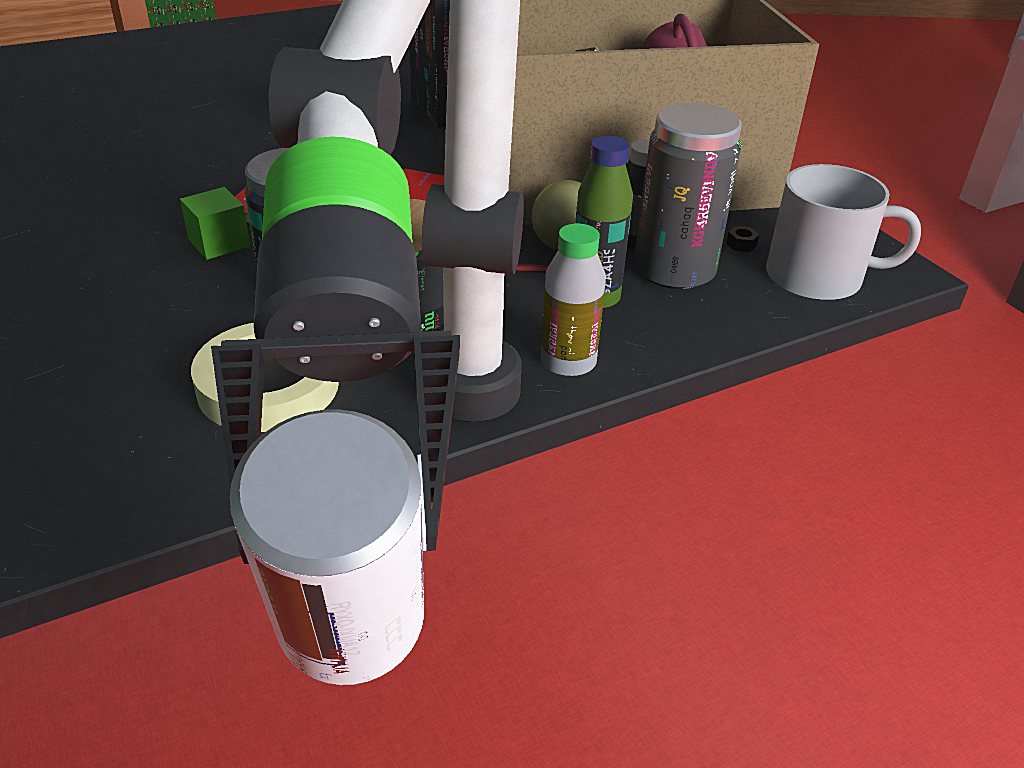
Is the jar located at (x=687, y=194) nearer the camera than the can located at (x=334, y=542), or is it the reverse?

the can

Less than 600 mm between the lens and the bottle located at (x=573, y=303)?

no

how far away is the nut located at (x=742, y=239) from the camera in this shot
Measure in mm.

905 mm

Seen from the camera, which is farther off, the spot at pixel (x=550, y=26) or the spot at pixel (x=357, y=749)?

the spot at pixel (x=357, y=749)

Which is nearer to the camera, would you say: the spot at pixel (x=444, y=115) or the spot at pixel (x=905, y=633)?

the spot at pixel (x=444, y=115)

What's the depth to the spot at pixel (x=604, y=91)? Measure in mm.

868 mm

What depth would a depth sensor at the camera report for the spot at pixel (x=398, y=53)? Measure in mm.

530 mm

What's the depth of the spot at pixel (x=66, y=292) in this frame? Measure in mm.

824 mm

